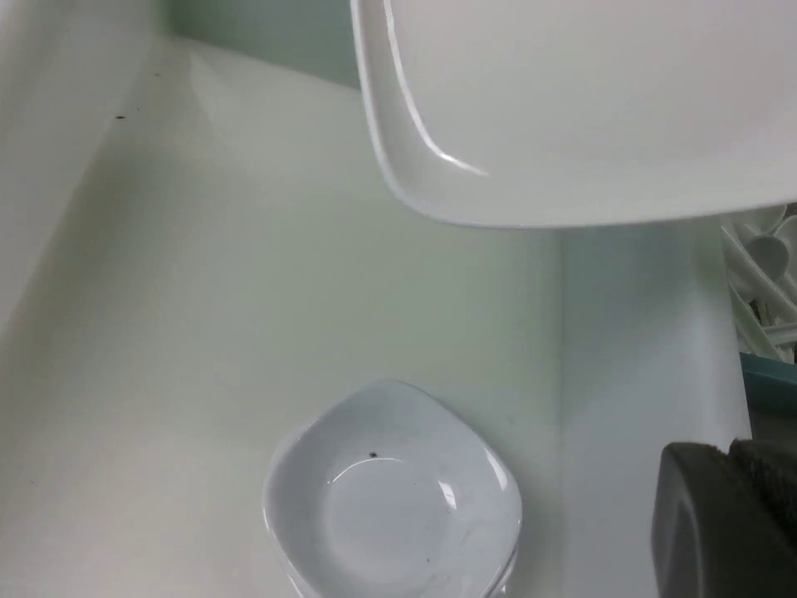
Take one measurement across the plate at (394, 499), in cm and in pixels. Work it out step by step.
Physical size ~ 14.2 cm
Edge pixels: (264, 489), (517, 489)
Size in the image = 517 - 264 = 253 px
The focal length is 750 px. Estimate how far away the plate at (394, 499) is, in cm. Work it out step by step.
Depth = focal length * physical size / size in the image = 750 * 14.2 / 253 = 42.1 cm
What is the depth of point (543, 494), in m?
0.45
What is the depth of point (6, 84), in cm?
36.7
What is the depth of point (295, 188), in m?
0.53
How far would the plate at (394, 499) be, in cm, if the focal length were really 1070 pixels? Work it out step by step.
Depth = focal length * physical size / size in the image = 1070 * 14.2 / 253 = 60.1 cm
